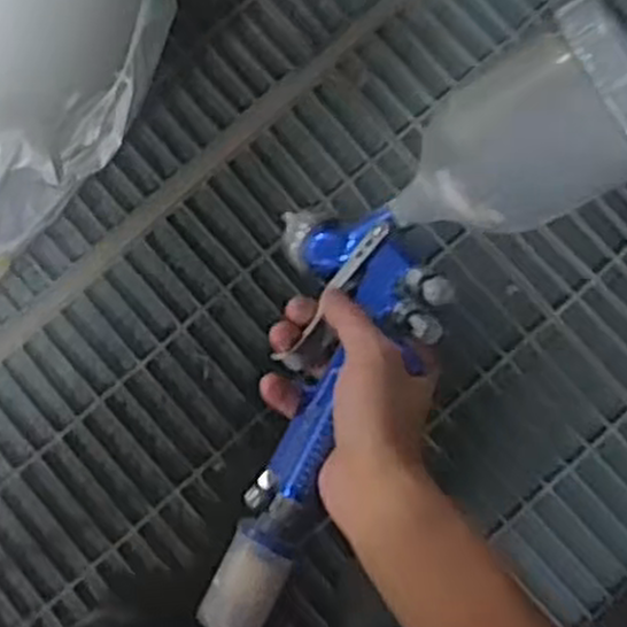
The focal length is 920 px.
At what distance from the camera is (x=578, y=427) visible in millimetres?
1436

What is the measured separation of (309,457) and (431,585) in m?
0.10

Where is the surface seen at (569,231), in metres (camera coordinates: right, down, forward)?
(0.394, -0.128, 1.444)

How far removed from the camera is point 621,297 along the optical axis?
144.8 cm

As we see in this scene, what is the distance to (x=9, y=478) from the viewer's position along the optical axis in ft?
4.73

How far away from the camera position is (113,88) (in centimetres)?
101.9

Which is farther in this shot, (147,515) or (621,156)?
(147,515)

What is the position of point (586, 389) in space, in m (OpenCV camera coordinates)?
(0.415, 0.115, 1.441)

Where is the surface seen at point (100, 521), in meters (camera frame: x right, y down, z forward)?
(-0.332, 0.324, 1.430)

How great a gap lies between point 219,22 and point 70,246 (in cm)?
42.9

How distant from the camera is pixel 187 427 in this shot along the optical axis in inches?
56.12

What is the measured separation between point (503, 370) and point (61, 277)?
0.70 m

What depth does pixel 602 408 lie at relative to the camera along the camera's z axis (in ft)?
4.71

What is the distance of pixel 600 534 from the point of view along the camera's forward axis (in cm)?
142.8

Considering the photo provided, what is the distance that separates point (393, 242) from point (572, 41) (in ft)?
0.47

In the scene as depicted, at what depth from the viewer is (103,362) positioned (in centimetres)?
143.4

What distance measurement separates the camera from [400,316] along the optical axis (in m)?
0.51

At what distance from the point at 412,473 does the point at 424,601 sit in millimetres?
59

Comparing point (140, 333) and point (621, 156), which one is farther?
point (140, 333)

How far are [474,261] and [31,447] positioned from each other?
29.63 inches
